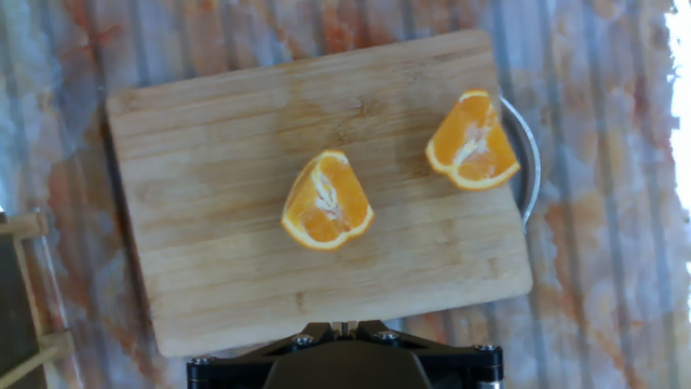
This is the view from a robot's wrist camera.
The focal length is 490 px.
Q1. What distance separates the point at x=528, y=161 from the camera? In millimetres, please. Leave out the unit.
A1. 440

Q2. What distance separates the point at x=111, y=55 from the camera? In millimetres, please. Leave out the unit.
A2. 438

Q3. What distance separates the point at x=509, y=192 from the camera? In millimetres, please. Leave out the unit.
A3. 427

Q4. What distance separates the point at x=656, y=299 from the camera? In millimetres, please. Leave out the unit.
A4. 449

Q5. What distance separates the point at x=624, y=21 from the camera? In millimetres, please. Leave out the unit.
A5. 438

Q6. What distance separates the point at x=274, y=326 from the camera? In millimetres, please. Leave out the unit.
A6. 432

